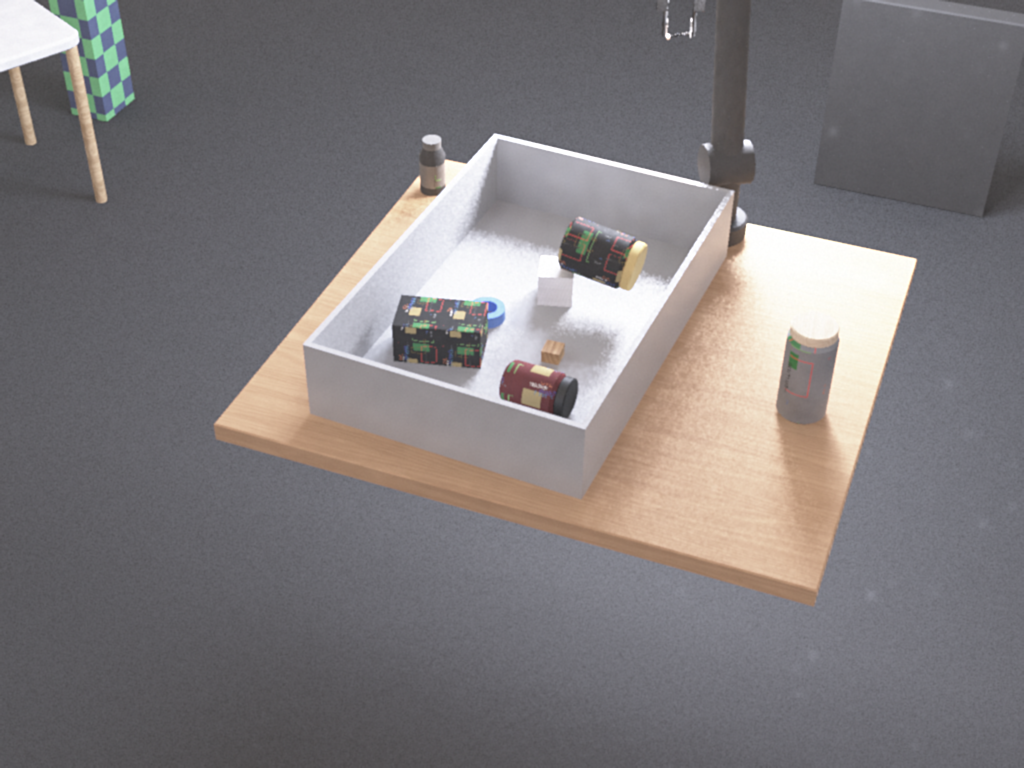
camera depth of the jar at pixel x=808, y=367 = 192 centimeters
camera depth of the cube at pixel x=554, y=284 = 216 centimeters
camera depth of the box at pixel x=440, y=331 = 203 centimeters
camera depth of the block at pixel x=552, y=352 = 207 centimeters
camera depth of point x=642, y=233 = 232 centimeters
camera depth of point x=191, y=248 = 358 centimeters
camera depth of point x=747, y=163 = 223 centimeters
